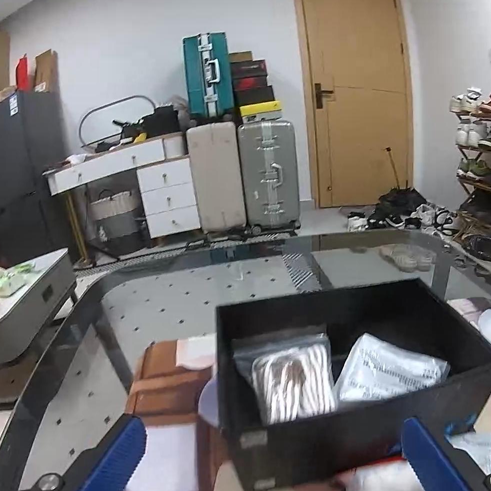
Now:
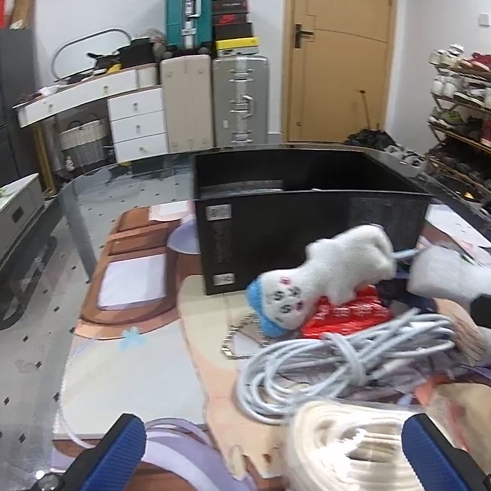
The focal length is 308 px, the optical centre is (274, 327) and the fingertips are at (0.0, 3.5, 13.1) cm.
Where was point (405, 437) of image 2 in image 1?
out of view
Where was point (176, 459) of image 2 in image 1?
out of view
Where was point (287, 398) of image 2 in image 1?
out of view
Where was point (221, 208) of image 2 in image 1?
[256, 434]
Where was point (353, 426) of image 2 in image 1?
out of view
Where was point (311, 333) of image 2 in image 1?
out of view
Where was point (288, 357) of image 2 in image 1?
out of view
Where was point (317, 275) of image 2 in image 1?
out of view
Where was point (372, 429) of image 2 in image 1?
out of view
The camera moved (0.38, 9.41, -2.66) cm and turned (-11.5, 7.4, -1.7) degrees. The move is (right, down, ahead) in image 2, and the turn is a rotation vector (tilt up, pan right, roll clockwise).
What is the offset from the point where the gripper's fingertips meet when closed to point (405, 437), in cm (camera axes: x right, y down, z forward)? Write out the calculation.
Same point in image 1: out of view, so can't triangulate
Estimated depth ~ 10.4 cm
Right of the camera ~ 5.0 cm
Down from the camera ~ 4.2 cm
Offset = (right, down, depth) - fingertips = (5.0, 4.2, 10.4) - (0.0, 3.5, 13.1) = (5.0, 0.7, -2.7) cm
Would the fingertips close on that exact spot? maybe
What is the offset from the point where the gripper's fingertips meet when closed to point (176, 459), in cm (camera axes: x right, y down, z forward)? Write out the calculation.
Same point in image 1: out of view, so can't triangulate
Estimated depth ~ 13.6 cm
Right of the camera ~ -4.8 cm
Down from the camera ~ 6.5 cm
Offset = (right, down, depth) - fingertips = (-4.8, 6.5, 13.6) - (0.0, 3.5, 13.1) = (-4.8, 3.0, 0.5) cm
Would the fingertips close on that exact spot? no
